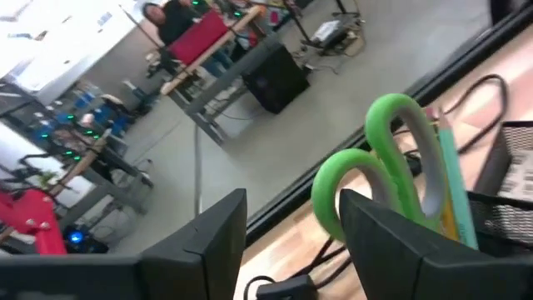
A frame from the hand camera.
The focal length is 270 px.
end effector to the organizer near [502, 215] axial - 5.8 centimeters.
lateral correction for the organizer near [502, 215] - Right.
